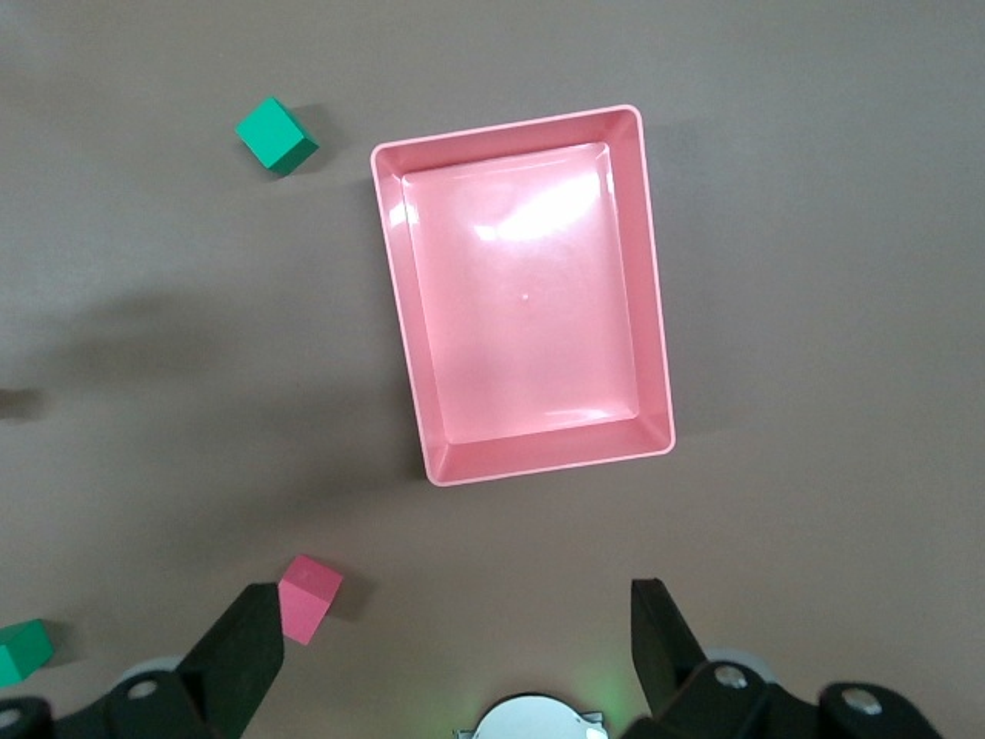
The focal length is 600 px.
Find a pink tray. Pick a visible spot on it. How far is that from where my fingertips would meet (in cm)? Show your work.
Where the fingertips would meet: at (456, 588), depth: about 16.4 cm
Pink tray: at (517, 224), depth: about 62.5 cm
Ahead = object depth - fingertip depth = 62.5 - 16.4 = 46.1 cm
Right of the fingertips: about 3.4 cm
Down from the fingertips: about -21.5 cm
Total distance = sqrt(ahead^2 + right^2 + down^2) = sqrt(46.1^2 + 3.4^2 + (-21.5)^2) = 51.0 cm
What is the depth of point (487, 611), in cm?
71.4
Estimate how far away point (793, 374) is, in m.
0.655
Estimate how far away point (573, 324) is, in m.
0.645
